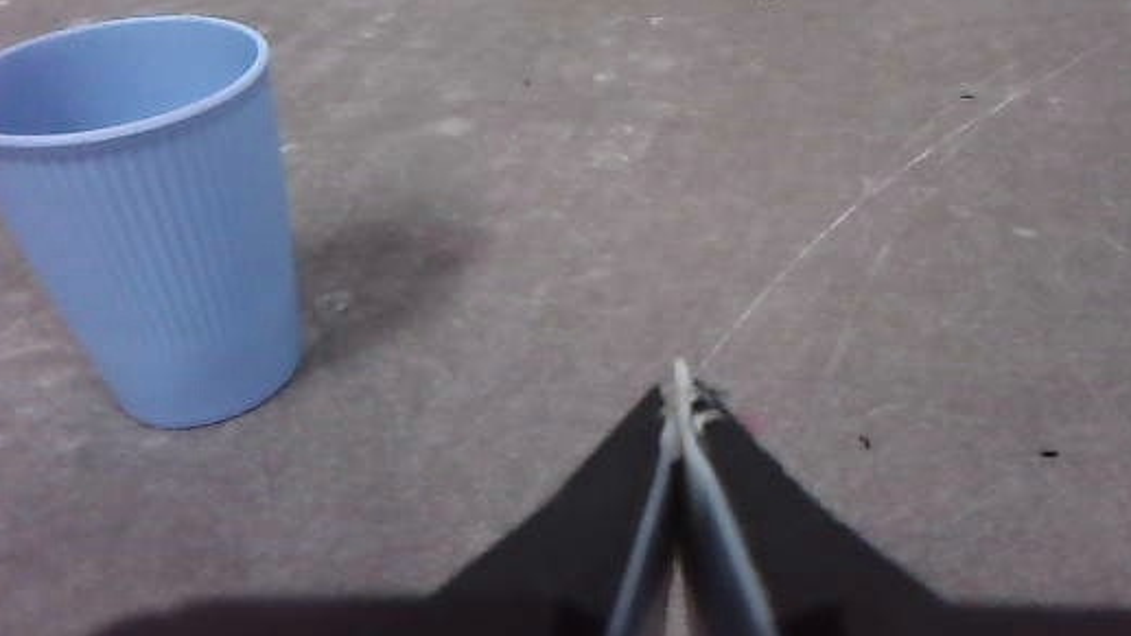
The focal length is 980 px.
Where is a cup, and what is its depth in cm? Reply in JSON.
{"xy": [145, 217], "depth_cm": 25.5}
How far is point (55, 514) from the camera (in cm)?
27.5
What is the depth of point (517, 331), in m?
0.340
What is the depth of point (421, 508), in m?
0.276
